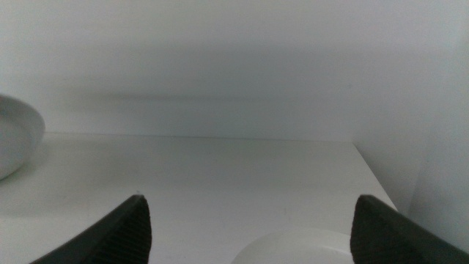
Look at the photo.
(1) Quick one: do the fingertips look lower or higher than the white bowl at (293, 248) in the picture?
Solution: higher
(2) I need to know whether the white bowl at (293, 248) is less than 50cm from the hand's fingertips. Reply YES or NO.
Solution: YES
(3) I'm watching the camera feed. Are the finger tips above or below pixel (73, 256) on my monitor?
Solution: above
